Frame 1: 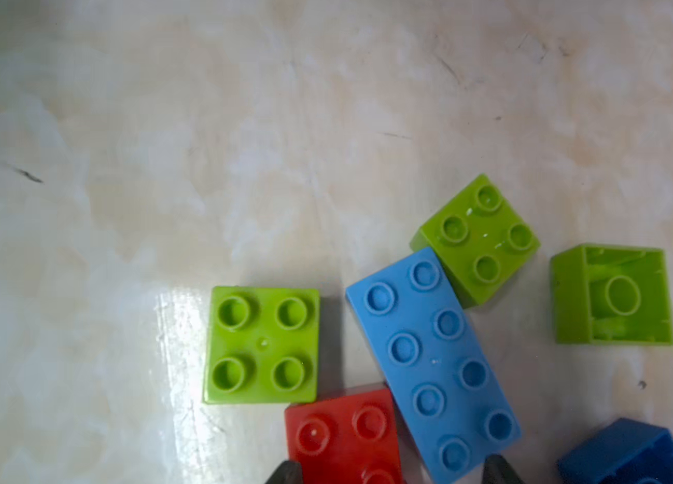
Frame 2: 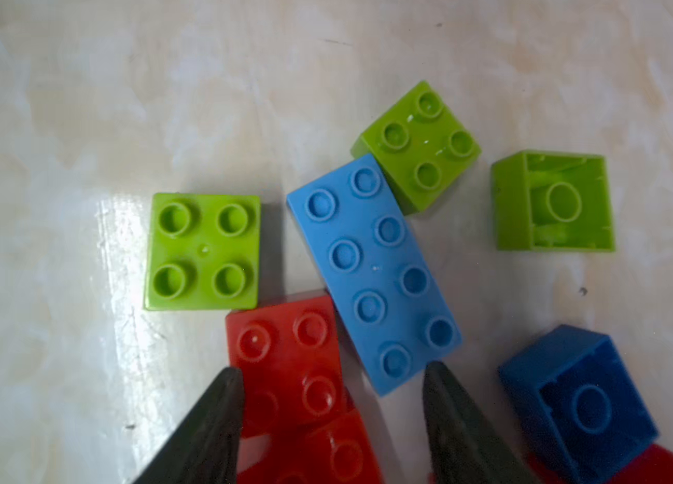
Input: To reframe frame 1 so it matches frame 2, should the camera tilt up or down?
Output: down
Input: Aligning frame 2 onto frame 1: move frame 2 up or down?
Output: down
